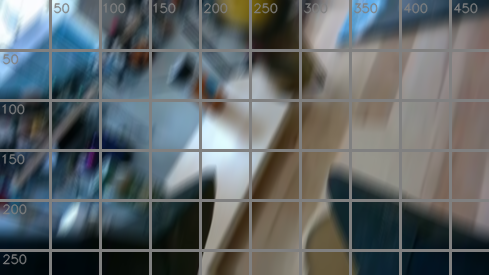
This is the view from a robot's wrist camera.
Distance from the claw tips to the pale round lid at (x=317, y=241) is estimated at 7 cm.
